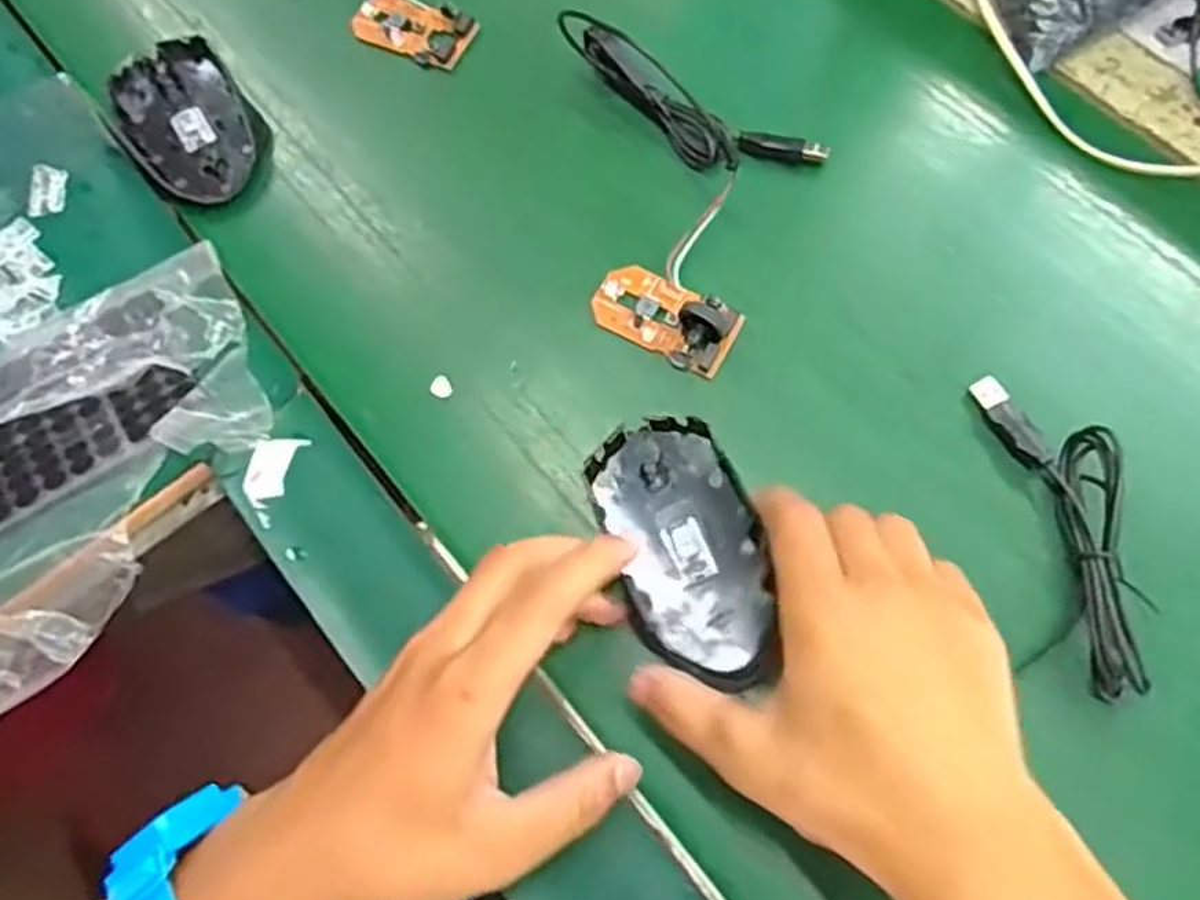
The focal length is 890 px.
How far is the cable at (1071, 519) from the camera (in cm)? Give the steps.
Opposite edges: (987, 375), (1123, 697)
True size ≈ 14.4 cm
Size in the image = sqrt((1123 - 987)^2 + (697 - 375)^2) = 350 px
Depth = focal length * true size / size in the image = 890 * 14.4 / 350 = 36.6 cm
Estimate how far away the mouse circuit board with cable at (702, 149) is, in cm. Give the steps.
Opposite edges: (557, 15), (824, 163)
True size ≈ 15.3 cm
Size in the image = sqrt((824 - 557)^2 + (163 - 15)^2) = 305 px
Depth = focal length * true size / size in the image = 890 * 15.3 / 305 = 44.6 cm
